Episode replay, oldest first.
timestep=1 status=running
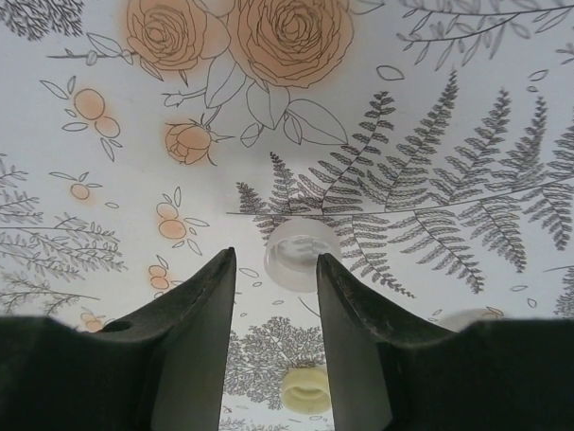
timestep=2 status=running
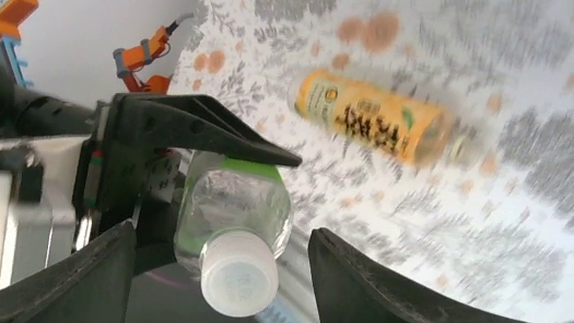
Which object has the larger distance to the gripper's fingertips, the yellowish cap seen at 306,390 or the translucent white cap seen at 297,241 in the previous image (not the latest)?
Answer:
yellowish cap
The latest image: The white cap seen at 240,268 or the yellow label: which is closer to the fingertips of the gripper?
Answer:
white cap
